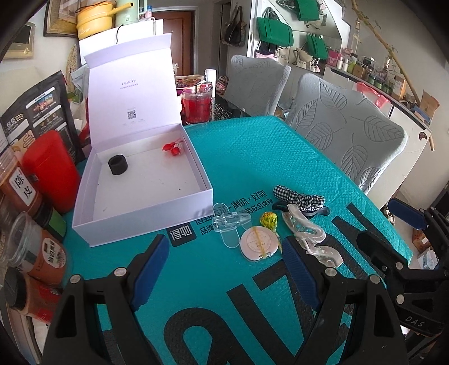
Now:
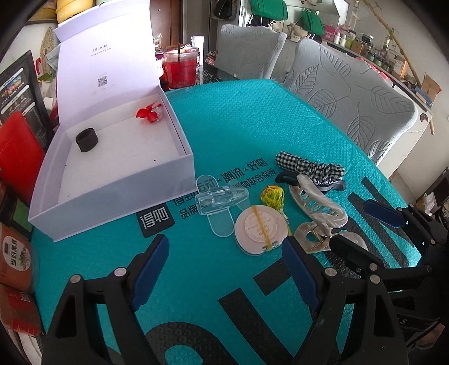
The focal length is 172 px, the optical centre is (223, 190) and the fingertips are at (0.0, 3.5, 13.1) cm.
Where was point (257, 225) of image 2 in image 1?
[256, 240]
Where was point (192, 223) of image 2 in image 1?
[209, 238]
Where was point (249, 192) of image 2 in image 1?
[251, 216]
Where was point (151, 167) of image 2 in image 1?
[180, 197]
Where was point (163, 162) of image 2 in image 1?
[189, 193]
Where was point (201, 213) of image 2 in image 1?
[216, 231]
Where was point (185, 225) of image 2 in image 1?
[203, 239]
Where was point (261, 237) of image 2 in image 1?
[258, 248]
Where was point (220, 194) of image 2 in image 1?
[230, 217]
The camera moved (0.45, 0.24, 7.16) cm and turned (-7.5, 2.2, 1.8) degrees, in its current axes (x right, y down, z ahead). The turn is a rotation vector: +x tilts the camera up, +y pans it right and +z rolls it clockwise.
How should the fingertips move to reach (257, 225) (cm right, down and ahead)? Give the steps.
In image 1: (256, 240)
Lens distortion: too large to triangulate
Depth ≈ 16.7 cm
Right of the camera = (x - centre x) · depth / focal length = (257 - 223) · 16.7 / 172 = 3.3 cm
Down from the camera = (y - centre y) · depth / focal length = (225 - 190) · 16.7 / 172 = 3.4 cm
Offset = (right, down, depth) - fingertips = (3.3, 3.4, 16.7) - (0.0, 3.5, 13.1) = (3.3, -0.1, 3.6) cm
Between the fingers? no
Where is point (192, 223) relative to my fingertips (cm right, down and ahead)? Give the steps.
In image 1: (209, 238)
Lens distortion: small
With the camera's turn undone = (209, 238) rotated by (7.5, -2.2, -1.8) degrees = (204, 215)
Shift in x = 204 - 192 = 12 px
Pixels from centre = 204 - 223 = -19 px
Depth = (focal length · move right - pixels from centre · move ahead) / shift = (172 · 0.45 - (-19) · 7.16) / 12 = (77.4 - (-136.04)) / 12 = 213.44 / 12 = 17.8 cm
Right of the camera ≈ -3.3 cm
Down from the camera ≈ 3.6 cm
Offset = (right, down, depth) - fingertips = (-3.3, 3.6, 17.8) - (0.0, 3.5, 13.1) = (-3.3, 0.1, 4.7) cm
Between the fingers? no
